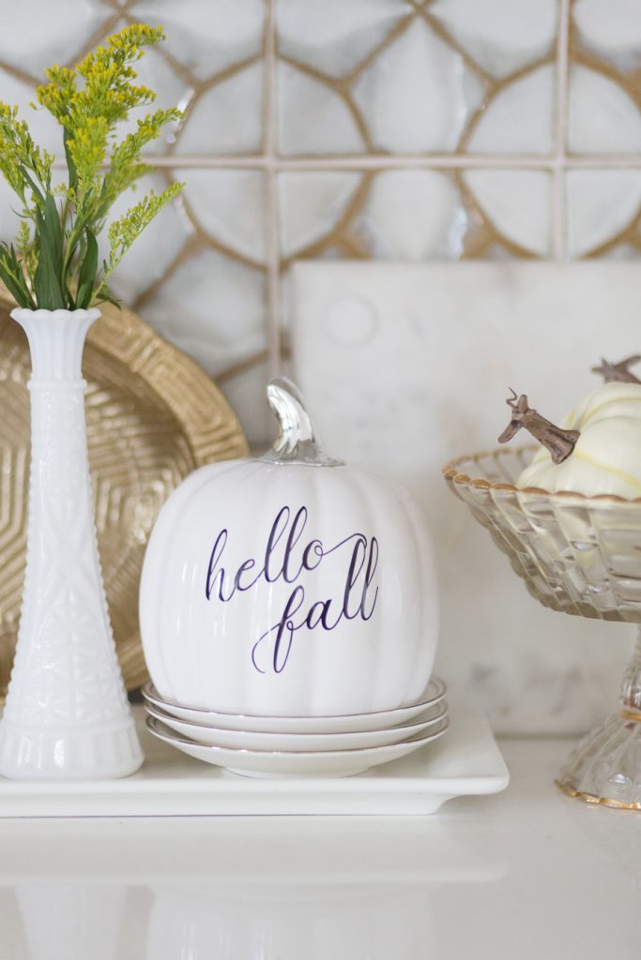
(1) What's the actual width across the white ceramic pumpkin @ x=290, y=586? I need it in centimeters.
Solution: 14.6
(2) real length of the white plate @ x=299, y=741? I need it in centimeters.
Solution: 14.7
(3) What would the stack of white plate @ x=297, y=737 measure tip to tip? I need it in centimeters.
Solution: 14.4
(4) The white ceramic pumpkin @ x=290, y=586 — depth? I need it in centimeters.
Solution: 87.9
